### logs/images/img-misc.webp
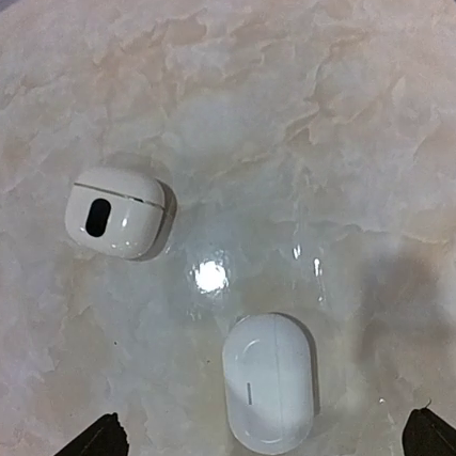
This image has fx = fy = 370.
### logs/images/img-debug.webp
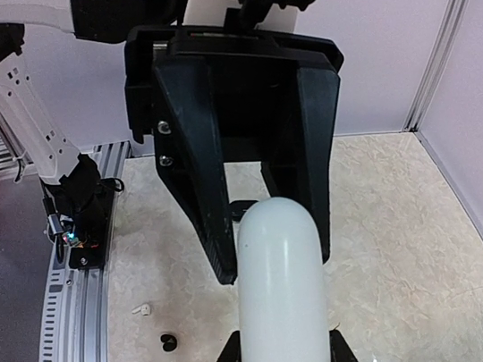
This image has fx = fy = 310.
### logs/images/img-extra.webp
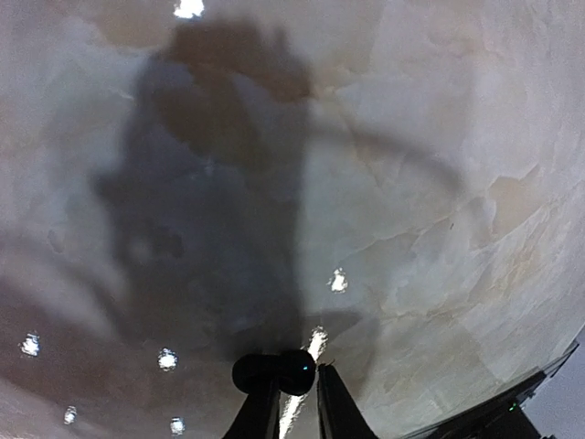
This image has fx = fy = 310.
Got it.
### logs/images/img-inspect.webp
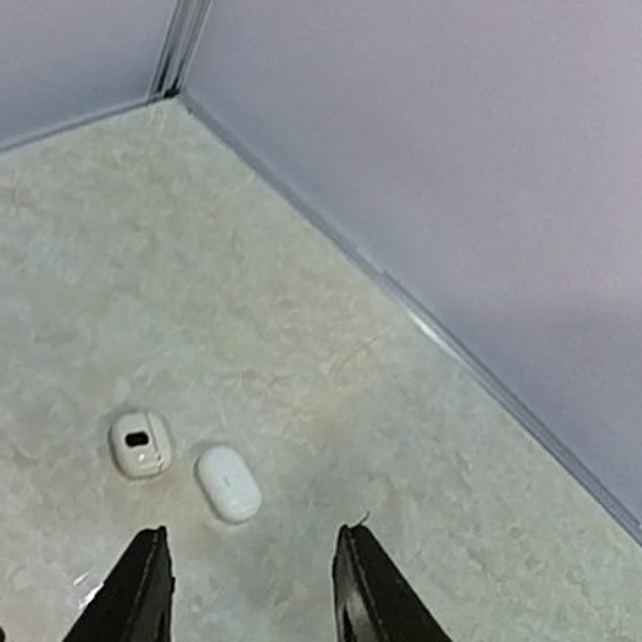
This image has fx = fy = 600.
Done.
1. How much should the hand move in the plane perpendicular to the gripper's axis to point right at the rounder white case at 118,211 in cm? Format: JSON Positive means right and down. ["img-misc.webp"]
{"right_cm": -6.9, "down_cm": -3.5}
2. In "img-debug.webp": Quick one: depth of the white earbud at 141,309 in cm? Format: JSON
{"estimate_cm": 40.1}
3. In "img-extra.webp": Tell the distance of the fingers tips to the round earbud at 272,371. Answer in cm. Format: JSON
{"estimate_cm": 1.0}
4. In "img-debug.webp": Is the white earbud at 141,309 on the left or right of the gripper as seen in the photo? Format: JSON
{"estimate": "left"}
